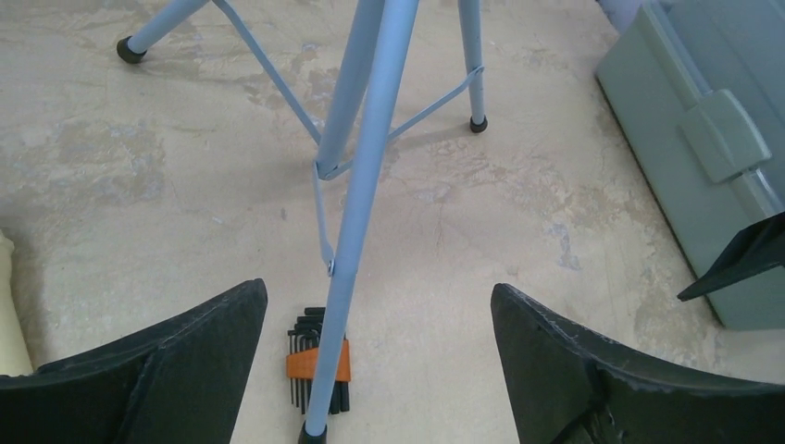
How far ahead of the fingertips, in the direction they point, is the light-blue tripod?
Options: 5.2 inches | 3.0 inches
3.0 inches
